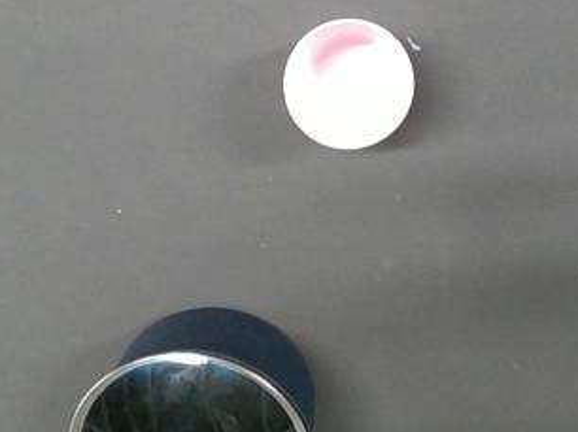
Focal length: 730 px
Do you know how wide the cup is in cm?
7.7

